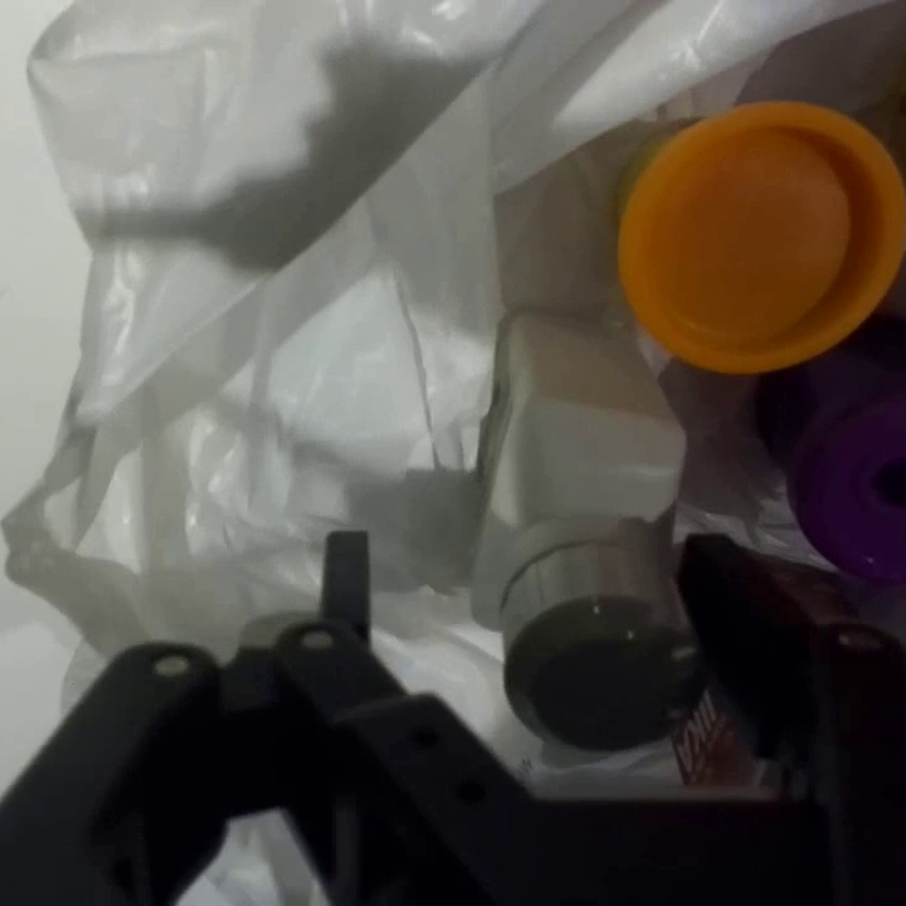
Would a ruler show the orange-lidded jar at (760, 239) as wider than 9 cm? Nope.
So how far is the white bottle at (583, 467) from the orange-lidded jar at (760, 239) in cm? Number only. 5.7
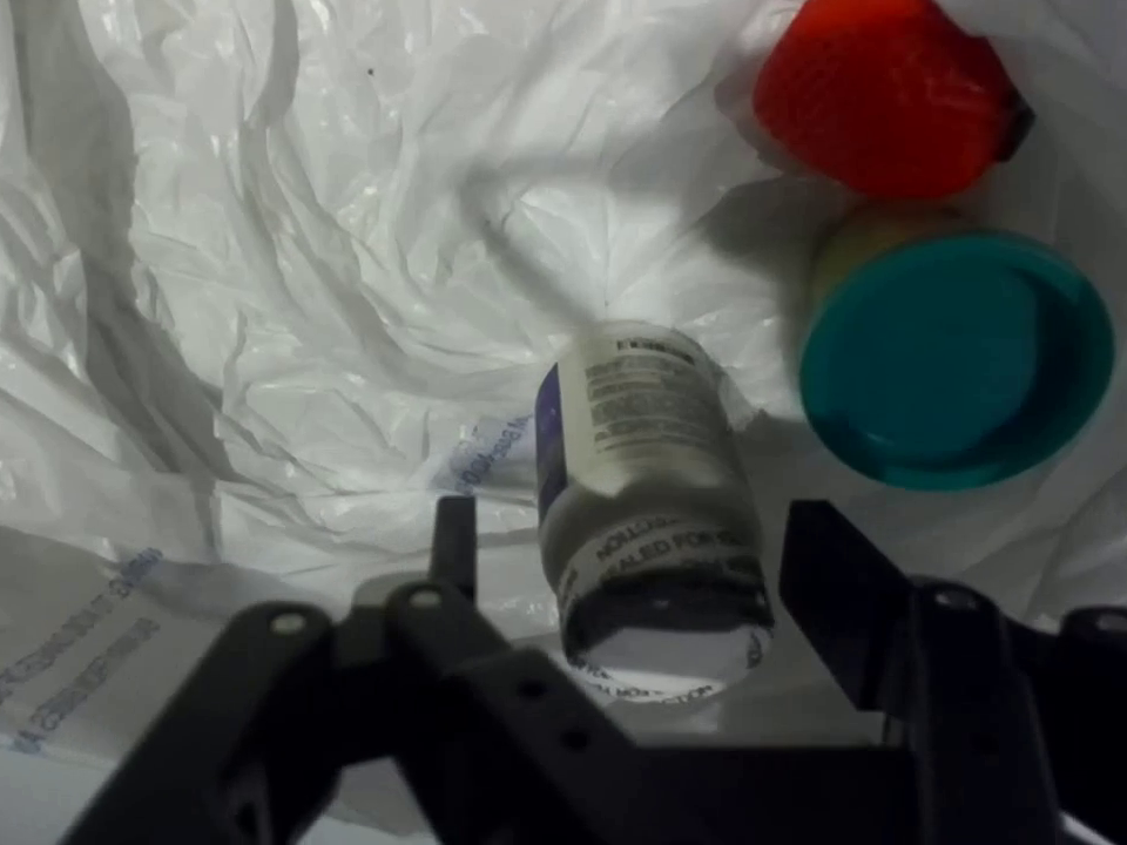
Would a ruler show the grey-white bottle at (649, 471) as wider than 9.6 cm? Nope.
So how far is the grey-white bottle at (649, 471) from the teal-lidded tub at (953, 353) in cm? Number only. 6.0
